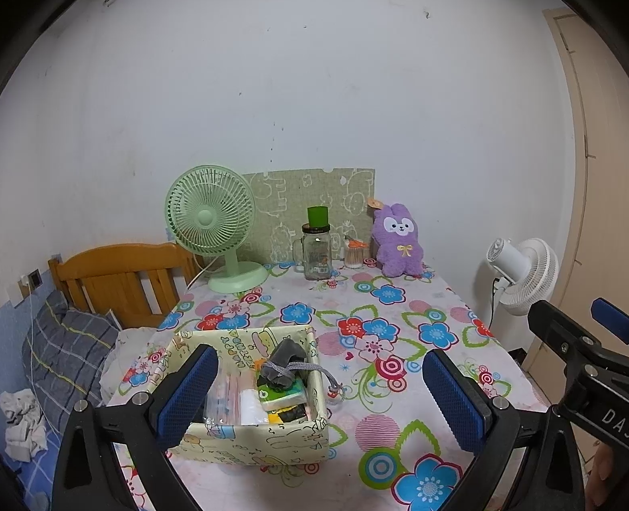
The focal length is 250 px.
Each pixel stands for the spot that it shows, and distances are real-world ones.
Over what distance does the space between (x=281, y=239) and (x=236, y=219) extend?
254mm

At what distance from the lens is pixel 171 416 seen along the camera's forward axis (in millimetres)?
61

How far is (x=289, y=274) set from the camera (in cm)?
69.2

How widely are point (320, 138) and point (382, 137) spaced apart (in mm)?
183

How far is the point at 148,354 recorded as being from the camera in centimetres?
37.5

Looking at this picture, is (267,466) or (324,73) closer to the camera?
(267,466)

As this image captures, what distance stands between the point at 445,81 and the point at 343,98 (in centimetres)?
36.1

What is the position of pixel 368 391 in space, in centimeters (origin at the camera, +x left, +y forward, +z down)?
(-7.7, 30.6, 19.2)

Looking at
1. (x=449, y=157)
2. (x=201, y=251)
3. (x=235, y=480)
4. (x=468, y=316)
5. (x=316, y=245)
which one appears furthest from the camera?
(x=449, y=157)

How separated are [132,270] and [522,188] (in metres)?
1.53

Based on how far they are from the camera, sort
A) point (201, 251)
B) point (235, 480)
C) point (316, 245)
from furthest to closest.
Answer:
point (316, 245)
point (201, 251)
point (235, 480)

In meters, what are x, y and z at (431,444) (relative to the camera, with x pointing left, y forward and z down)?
(-0.142, 0.208, 0.225)

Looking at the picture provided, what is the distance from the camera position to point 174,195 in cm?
47.5

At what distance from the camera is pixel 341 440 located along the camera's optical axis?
0.772 feet

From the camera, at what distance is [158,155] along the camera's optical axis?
25.04 inches

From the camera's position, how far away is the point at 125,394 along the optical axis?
273 millimetres

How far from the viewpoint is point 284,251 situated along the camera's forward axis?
77.2 centimetres

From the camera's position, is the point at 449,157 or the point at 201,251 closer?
the point at 201,251

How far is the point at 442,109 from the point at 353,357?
768 mm

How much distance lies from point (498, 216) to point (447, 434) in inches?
32.91

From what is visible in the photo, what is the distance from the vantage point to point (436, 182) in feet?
2.31

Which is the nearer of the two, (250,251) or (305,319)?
(305,319)

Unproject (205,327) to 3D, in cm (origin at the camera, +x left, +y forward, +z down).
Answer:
(22.9, 46.7, 14.7)
